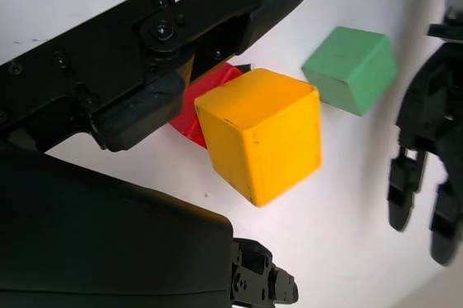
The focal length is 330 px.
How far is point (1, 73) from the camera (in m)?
0.071
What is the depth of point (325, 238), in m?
0.397
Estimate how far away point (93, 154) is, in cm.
21.3
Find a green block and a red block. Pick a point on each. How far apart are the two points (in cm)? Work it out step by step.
Green block: at (351, 69), depth ≈ 24.4 cm
Red block: at (185, 123), depth ≈ 18.9 cm
Gap across the image ≈ 12.9 cm
Depth gap = 24.4 - 18.9 = 5.5 cm
Total distance = sqrt(gap across the image^2 + depth gap^2) = sqrt(12.9^2 + 5.5^2) = 14.0 cm
